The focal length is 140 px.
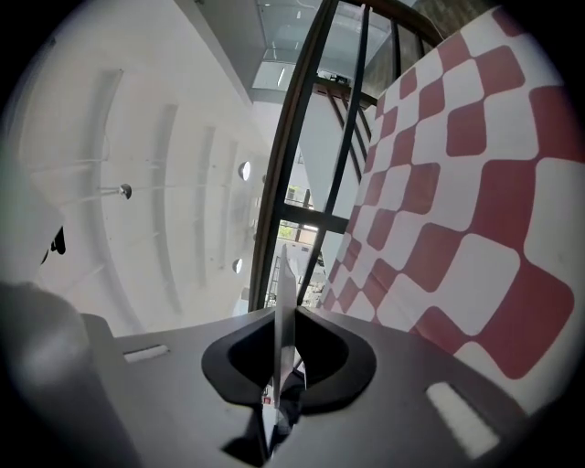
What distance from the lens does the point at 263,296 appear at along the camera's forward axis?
56.7cm

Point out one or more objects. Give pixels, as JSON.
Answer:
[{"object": "plate", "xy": [285, 274]}, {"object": "checked table", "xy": [457, 228]}]

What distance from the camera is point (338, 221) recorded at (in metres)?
0.47

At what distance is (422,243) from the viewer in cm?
17.0

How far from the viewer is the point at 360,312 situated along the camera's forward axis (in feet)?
0.90
